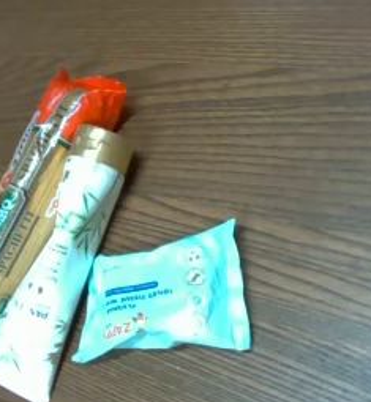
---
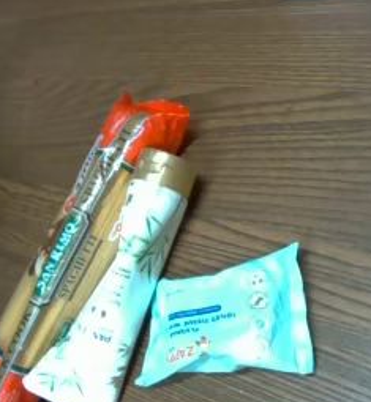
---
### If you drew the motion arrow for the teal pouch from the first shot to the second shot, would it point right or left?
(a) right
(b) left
a

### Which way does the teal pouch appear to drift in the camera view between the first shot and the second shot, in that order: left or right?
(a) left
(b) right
b

